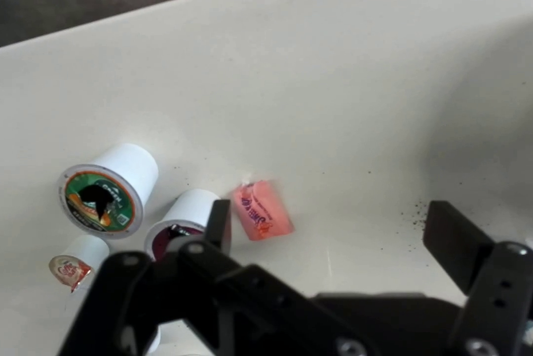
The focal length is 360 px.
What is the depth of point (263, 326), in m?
0.080
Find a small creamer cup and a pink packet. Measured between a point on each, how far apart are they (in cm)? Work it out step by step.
Small creamer cup: at (76, 262), depth ≈ 25.1 cm
Pink packet: at (263, 210), depth ≈ 24.1 cm
Gap in the image plane ≈ 13.5 cm
Depth gap = 25.1 − 24.1 = 1.0 cm
Total distance = √(gap in the image plane² + depth gap²) = √(13.5² + 1.0²) = 13.5 cm
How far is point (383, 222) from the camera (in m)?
0.246
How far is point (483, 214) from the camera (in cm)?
23.5
